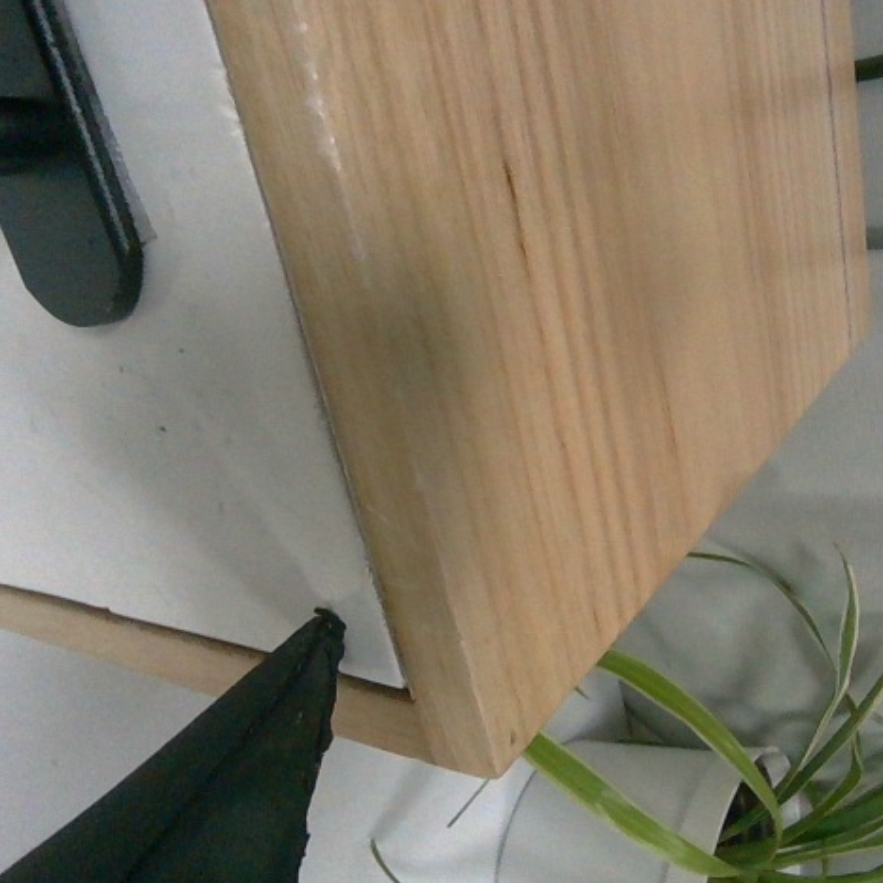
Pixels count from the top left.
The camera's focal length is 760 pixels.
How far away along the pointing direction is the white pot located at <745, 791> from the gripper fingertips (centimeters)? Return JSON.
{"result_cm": 18.2}
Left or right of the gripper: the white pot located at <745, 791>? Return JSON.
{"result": "right"}
